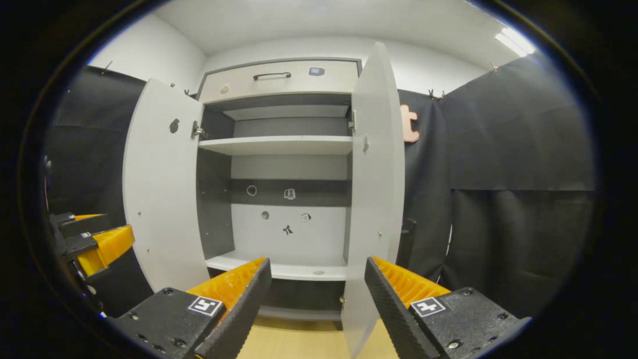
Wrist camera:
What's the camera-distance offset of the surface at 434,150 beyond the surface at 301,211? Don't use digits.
Twenty-two centimetres

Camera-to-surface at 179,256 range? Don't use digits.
Thirty-six centimetres

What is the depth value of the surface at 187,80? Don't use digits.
One hundred eight centimetres

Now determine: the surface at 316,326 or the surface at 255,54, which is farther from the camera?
The surface at 255,54

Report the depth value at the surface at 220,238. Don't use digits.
Sixty-four centimetres

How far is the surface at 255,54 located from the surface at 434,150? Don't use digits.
One hundred sixty-one centimetres

